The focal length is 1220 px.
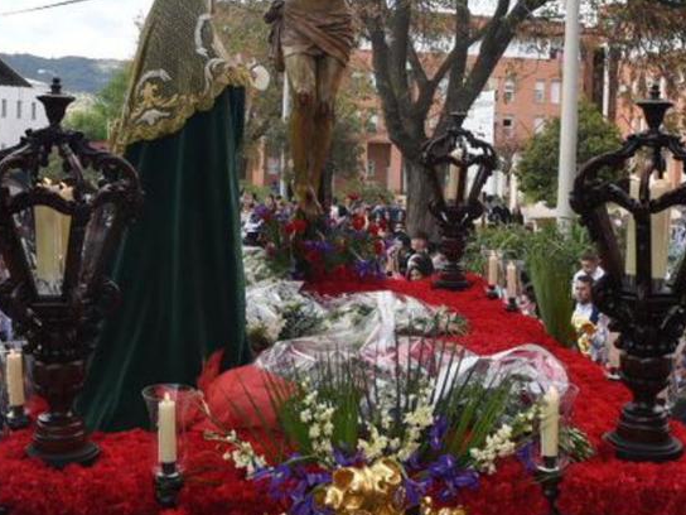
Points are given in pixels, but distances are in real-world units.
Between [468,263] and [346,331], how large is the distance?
753cm

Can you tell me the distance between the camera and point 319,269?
8.41 m

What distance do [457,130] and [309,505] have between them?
5900 mm

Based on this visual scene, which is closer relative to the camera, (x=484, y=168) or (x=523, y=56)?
(x=484, y=168)

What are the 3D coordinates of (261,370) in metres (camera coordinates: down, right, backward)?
(0.46, -0.33, -4.94)

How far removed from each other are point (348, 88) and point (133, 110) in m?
38.4

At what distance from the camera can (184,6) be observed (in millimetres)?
5566

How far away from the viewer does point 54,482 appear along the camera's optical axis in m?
4.12

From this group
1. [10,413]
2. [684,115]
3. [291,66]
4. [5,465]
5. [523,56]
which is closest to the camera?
[5,465]

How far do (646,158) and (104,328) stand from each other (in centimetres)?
240

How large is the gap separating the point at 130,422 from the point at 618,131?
3424 cm

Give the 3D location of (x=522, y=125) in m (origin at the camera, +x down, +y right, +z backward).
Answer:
(-8.23, 11.20, -77.00)

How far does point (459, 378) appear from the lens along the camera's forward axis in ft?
15.4

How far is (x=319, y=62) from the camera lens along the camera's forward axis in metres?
7.58

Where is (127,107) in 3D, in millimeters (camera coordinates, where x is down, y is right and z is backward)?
(-667, -961, -5430)

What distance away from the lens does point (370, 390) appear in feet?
14.8

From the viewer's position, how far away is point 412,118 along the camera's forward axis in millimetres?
22263

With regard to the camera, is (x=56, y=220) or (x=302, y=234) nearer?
(x=56, y=220)

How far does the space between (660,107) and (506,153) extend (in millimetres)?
47506

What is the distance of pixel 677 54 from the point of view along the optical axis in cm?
2094

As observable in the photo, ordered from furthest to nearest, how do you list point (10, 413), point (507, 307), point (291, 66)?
point (507, 307)
point (291, 66)
point (10, 413)

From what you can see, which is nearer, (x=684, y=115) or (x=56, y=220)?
(x=56, y=220)

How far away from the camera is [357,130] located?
183ft
